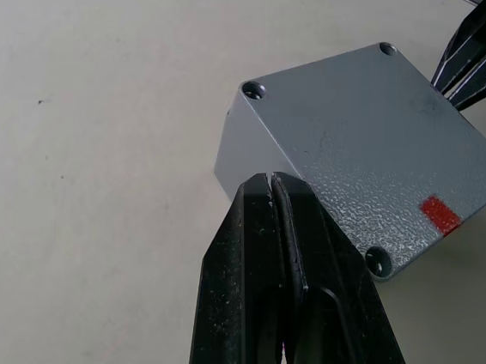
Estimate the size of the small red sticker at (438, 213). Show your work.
True span ~ 1.1 cm
Edge pixels: (425, 200), (454, 228)
Span in pixels = sqrt((454 - 425)**2 + (228 - 200)**2) = 40 px
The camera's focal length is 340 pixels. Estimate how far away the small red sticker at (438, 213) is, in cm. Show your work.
Distance = focal length * true span / span in pixels = 340 * 1.1 / 40 = 9.4 cm
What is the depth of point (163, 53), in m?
0.19
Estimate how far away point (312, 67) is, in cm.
11.9
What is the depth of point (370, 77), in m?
0.12
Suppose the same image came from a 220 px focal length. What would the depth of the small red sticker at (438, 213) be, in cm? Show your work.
Distance = focal length * true span / span in pixels = 220 * 1.1 / 40 = 6.1 cm
